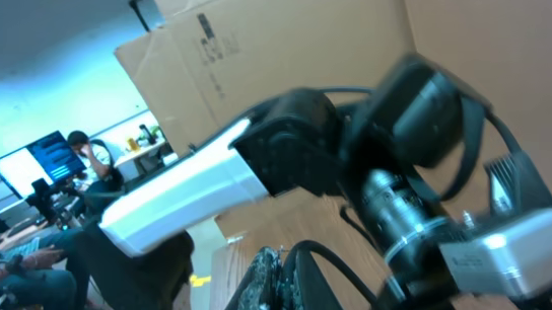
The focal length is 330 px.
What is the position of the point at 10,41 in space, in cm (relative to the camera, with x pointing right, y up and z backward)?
(-277.4, 119.9, -353.3)

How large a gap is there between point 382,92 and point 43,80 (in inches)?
173.54

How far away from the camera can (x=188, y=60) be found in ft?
2.99

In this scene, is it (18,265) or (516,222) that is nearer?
(516,222)

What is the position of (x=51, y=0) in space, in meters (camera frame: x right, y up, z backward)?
(-2.341, 1.617, -3.482)

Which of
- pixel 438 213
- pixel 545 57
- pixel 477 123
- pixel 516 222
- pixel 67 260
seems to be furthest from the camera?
pixel 67 260

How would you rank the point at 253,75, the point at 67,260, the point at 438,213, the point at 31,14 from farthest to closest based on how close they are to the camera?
the point at 31,14
the point at 67,260
the point at 253,75
the point at 438,213

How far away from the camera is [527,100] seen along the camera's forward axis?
597 mm

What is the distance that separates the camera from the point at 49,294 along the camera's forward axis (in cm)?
188.6

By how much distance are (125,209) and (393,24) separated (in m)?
0.92

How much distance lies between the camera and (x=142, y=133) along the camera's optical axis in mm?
3968

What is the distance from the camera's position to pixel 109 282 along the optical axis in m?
0.34

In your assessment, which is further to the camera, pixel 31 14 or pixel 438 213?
pixel 31 14

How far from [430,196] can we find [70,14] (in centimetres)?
431.0

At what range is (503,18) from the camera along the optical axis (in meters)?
0.57

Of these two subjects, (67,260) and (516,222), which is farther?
(67,260)

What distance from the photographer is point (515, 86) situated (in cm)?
60.9

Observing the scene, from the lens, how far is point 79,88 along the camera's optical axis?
12.330ft

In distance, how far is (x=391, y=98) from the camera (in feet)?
0.71

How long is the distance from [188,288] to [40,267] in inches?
84.14

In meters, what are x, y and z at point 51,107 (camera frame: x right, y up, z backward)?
(-2.503, 0.530, -3.768)

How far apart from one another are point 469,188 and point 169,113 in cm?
82.7

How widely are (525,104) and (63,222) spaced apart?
3.67 meters
